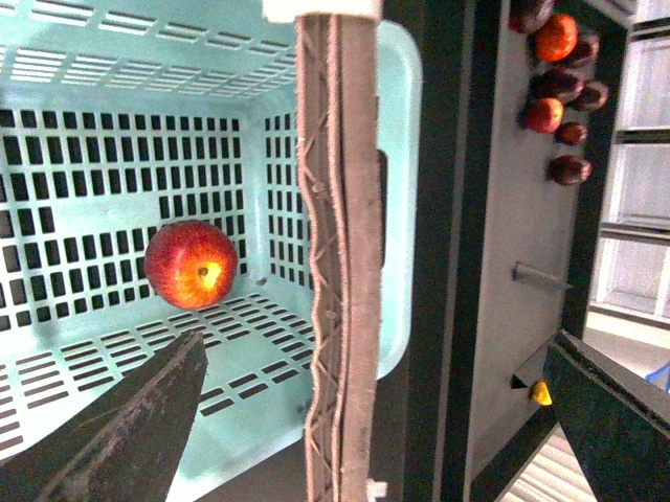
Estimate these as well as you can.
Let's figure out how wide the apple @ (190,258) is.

8.3 centimeters

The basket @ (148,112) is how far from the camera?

36.7 centimeters

